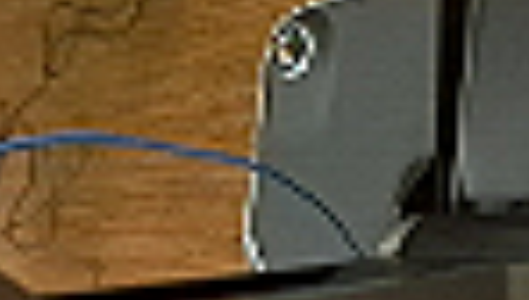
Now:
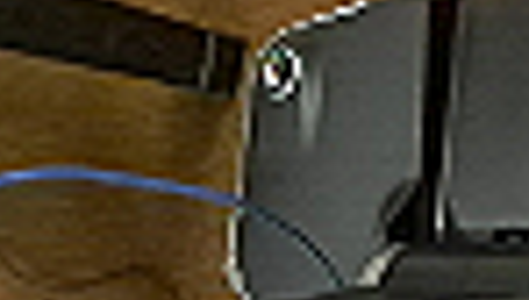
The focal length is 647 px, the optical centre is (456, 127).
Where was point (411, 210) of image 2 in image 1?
[425, 184]
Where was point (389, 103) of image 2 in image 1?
[403, 78]
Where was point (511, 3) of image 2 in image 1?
out of view
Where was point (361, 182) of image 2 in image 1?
[377, 157]
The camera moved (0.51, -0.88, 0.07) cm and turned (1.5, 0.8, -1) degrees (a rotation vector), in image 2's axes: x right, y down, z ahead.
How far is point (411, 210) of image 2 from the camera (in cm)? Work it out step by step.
In image 1: (425, 184)
Lens distortion: small
With the camera's turn undone = (425, 184) rotated by (-1.5, -0.8, 1) degrees = (415, 201)
Shift in y = 201 - 210 = -9 px, too small to triangulate
Depth by eye ≈ 55.1 cm
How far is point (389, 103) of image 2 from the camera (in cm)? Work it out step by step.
In image 1: (403, 78)
Lens distortion: small
With the camera's turn undone = (403, 78) rotated by (-1.5, -0.8, 1) degrees = (395, 94)
Shift in y = 94 - 103 = -9 px, too small to triangulate
Depth by eye ≈ 59.1 cm
